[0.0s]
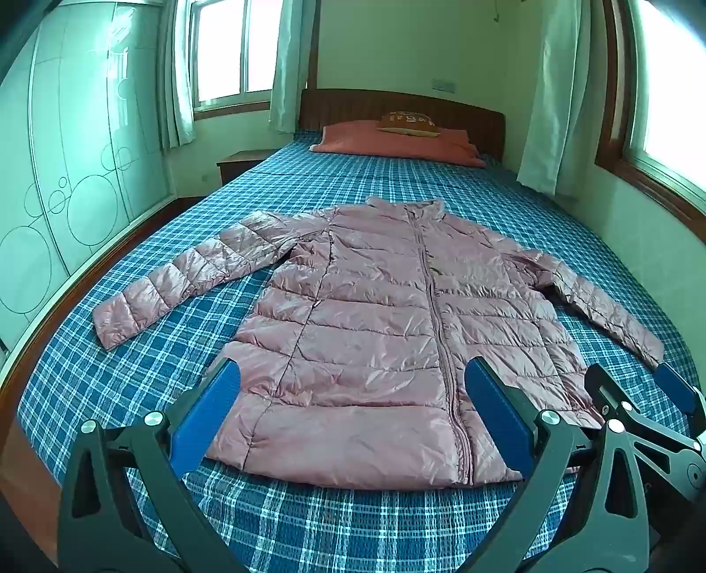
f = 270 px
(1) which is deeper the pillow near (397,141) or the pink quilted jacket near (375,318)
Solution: The pillow
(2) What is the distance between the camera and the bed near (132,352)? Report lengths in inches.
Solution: 11.5 inches
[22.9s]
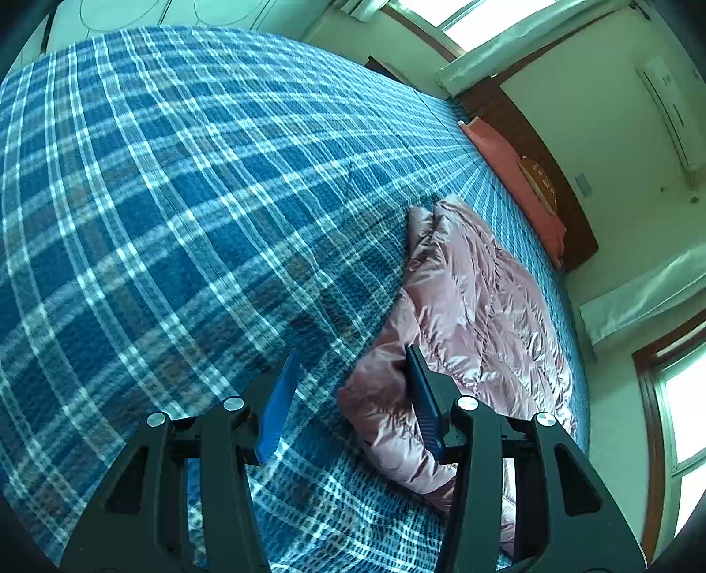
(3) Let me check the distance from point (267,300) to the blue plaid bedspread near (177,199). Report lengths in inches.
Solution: 2.9 inches
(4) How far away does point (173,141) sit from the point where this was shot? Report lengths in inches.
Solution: 4.7 inches
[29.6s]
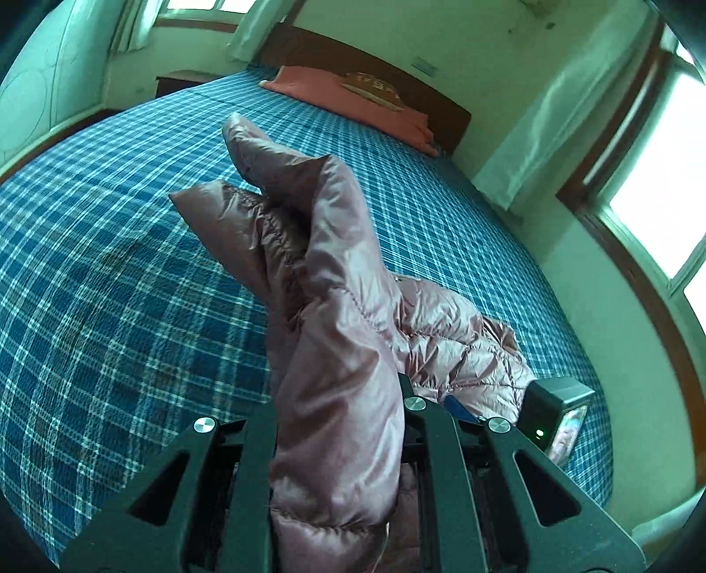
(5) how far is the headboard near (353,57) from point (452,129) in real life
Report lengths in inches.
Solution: 33.2 inches
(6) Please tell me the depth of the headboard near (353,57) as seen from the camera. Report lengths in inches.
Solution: 46.1 inches
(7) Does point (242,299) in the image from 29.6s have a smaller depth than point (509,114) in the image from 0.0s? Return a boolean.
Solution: True
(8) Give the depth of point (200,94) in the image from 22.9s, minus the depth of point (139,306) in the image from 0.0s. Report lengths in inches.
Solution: -7.4 inches
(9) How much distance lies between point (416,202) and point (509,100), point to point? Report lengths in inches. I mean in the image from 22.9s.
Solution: 62.9 inches
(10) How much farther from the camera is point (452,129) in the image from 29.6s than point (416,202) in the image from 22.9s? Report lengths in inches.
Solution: 51.2 inches
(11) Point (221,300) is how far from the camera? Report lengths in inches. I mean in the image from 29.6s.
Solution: 9.4 inches
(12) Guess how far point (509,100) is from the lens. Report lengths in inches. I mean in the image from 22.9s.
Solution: 44.8 inches
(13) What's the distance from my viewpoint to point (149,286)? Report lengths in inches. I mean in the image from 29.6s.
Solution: 7.9 inches
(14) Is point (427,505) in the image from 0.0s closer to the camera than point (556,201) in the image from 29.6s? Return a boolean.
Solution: True
